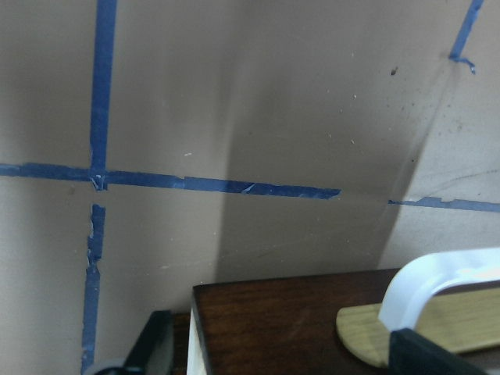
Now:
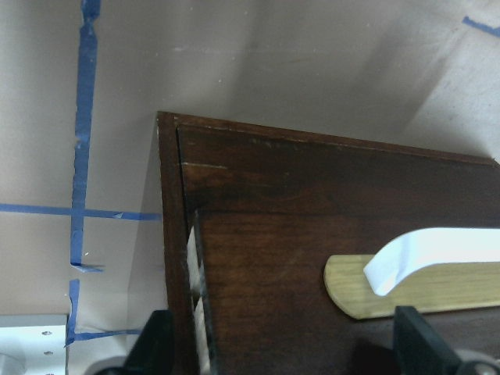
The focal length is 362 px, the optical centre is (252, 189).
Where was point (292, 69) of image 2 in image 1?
[260, 261]
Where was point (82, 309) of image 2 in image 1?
out of view
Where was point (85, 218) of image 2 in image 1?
out of view
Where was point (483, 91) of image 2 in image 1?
[427, 243]
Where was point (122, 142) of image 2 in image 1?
[123, 345]
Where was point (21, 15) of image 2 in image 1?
[40, 269]
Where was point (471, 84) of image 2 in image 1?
[414, 241]
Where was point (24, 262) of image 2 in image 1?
out of view
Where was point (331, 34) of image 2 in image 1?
[285, 233]
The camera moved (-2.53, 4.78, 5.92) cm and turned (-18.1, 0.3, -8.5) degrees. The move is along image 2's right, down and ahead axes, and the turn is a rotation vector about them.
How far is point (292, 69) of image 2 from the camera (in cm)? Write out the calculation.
Match in image 1: (260, 261)
Lens distortion: small
With the camera's turn undone = (260, 261) rotated by (18.1, -0.3, 8.5) degrees = (256, 146)
Parallax in y = 146 - 69 = 77 px
Pixels from centre = 146 - 189 = -43 px
Depth = (focal length × move down - pixels from centre × move ahead) / parallax = (362 × 4.78 - (-43) × 5.92) / 77 = (1730.36 - (-254.56)) / 77 = 1984.92 / 77 = 25.8 cm
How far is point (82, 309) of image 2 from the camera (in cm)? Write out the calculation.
Match in image 1: out of view, so can't triangulate
Depth ≈ 42.1 cm
